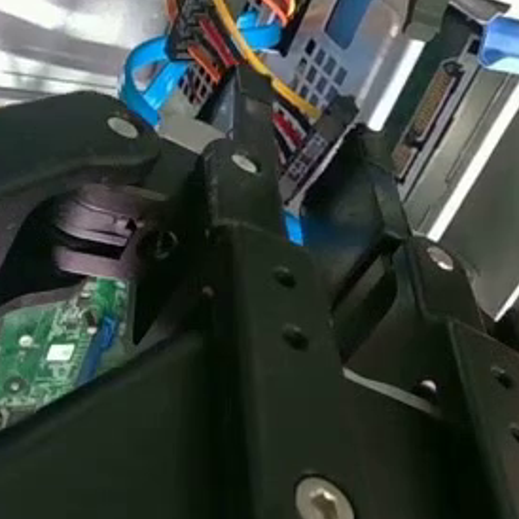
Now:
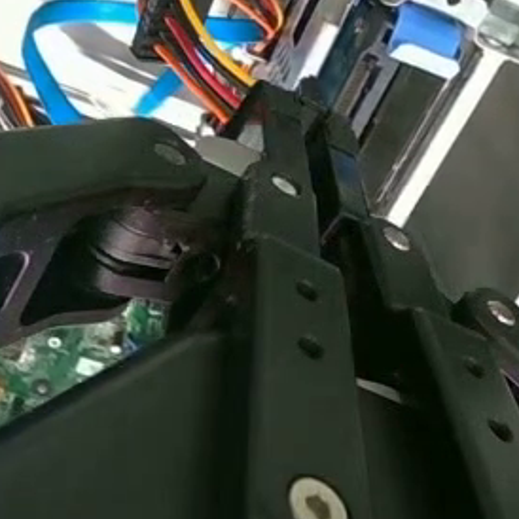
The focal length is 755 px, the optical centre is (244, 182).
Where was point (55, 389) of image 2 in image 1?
[28, 384]
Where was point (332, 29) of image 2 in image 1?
[417, 44]
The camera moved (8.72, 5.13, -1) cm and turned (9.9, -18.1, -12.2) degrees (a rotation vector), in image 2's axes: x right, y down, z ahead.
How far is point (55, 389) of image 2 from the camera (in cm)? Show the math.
Same point in image 1: (28, 384)
Lens distortion: small
Without the rotation = (28, 384) rotated by (-9.9, 18.1, 12.2) degrees = (214, 492)
Disparity in x = 214 - 55 = 159 px
Pixels from centre = 214 - 244 = -30 px
Depth = (focal length * move right - pixels from centre * move ahead) / disparity = (755 * 8.72 - (-30) * (-1)) / 159 = (6583.6 - 30) / 159 = 6553.6 / 159 = 41.2 cm
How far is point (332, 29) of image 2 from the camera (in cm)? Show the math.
Same point in image 1: (417, 44)
Lens distortion: small
Without the rotation = (417, 44) rotated by (-9.9, 18.1, 12.2) degrees = (708, 238)
Disparity in x = 708 - 332 = 376 px
Pixels from centre = 708 - 244 = 464 px
Depth = (focal length * move right - pixels from centre * move ahead) / disparity = (755 * 8.72 - 464 * (-1)) / 376 = (6583.6 - (-464)) / 376 = 7047.6 / 376 = 18.7 cm
